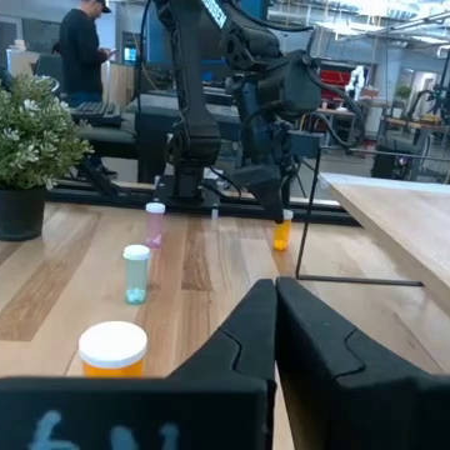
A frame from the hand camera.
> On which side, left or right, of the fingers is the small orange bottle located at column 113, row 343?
left
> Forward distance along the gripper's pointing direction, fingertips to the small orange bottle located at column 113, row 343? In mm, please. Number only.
133
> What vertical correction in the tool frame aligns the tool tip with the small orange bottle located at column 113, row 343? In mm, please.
down 112
